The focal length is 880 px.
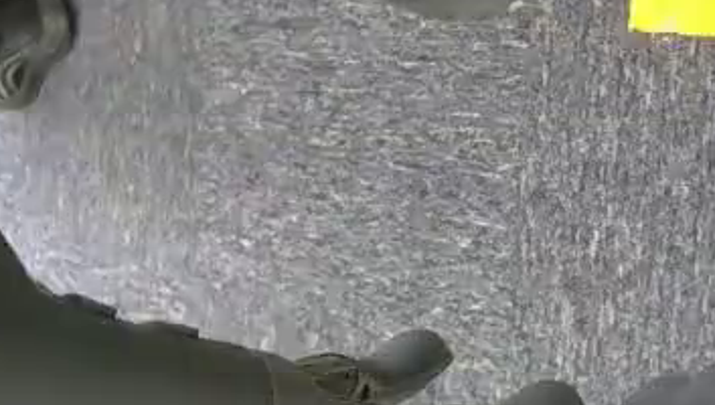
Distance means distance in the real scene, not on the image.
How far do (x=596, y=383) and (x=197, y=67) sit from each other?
2.105ft

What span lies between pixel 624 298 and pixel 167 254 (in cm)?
66.2

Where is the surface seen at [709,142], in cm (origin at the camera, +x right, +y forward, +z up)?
(26.7, 63.0, 4.6)

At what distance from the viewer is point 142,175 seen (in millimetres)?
1215

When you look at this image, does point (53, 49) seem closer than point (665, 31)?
No

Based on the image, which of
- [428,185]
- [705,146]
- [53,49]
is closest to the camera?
[705,146]

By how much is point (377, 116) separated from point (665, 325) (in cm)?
36.6

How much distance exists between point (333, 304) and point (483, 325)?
20.2 centimetres

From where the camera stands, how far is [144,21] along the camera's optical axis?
120.4cm

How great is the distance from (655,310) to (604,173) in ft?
0.393

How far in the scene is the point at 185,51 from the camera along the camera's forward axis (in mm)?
1135

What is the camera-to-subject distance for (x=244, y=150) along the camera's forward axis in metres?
1.054

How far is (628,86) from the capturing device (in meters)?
0.680

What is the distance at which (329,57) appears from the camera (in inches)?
37.01

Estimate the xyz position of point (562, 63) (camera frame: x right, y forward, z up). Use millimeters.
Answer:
(174, 726, 118)

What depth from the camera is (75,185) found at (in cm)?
134.7

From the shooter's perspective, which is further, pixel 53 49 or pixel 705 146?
pixel 53 49

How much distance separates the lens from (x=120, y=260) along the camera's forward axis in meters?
1.258

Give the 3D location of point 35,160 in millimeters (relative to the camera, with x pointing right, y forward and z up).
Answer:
(-468, 1432, 64)

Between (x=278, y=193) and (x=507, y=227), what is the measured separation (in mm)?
321

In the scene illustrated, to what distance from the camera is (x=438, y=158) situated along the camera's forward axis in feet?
2.735

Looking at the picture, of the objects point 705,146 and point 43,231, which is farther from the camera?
point 43,231

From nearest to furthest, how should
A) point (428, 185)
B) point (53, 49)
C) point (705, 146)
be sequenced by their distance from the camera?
point (705, 146) < point (428, 185) < point (53, 49)
